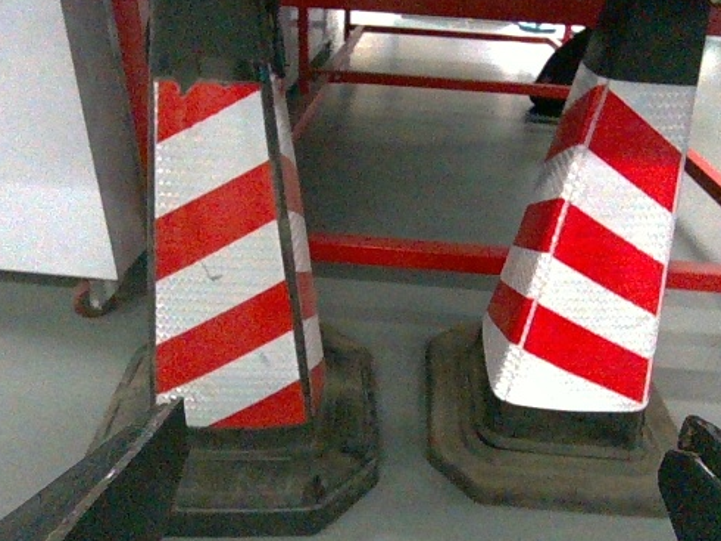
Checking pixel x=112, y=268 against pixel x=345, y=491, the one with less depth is pixel x=345, y=491.
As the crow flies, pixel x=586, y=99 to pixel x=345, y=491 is 0.535 metres.
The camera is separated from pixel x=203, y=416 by 0.716 metres.
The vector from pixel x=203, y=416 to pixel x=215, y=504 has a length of 0.103 metres.
